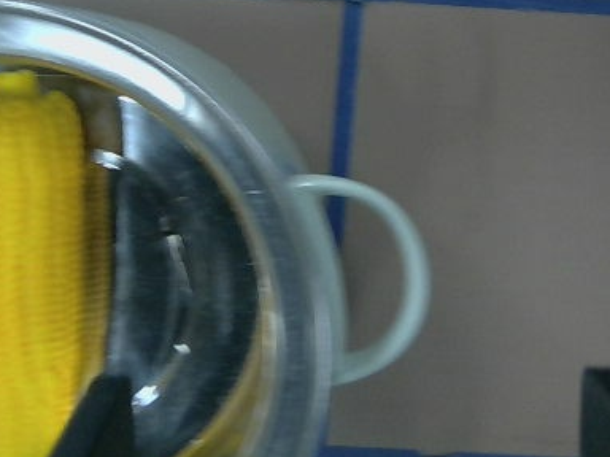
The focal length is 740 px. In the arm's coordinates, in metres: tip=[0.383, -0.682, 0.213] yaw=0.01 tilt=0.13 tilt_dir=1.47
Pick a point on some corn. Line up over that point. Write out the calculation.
Corn: pixel (30, 270)
Going straight down, the gripper lands at: (333, 307)
Offset right in the picture: about -0.115 m
Offset up in the picture: about 0.006 m
Picture right, in the arm's axes = (cos(yaw), sin(yaw)) = (cos(0.01), sin(0.01)) = (1.000, 0.010)
Picture up, in the arm's axes = (-sin(yaw), cos(yaw)) = (-0.010, 1.000)
Move = offset right * picture right + offset up * picture up = -0.115 * (1.000, 0.010) + 0.006 * (-0.010, 1.000) = (-0.115, 0.005) m
Target = tip + move = (0.383, -0.682) + (-0.115, 0.005) = (0.268, -0.677) m
Length of the move = sqrt((-0.115)^2 + 0.005^2) = 0.115 m
Lined up already (within 0.02 m)? 0.115 >= 0.02, so no
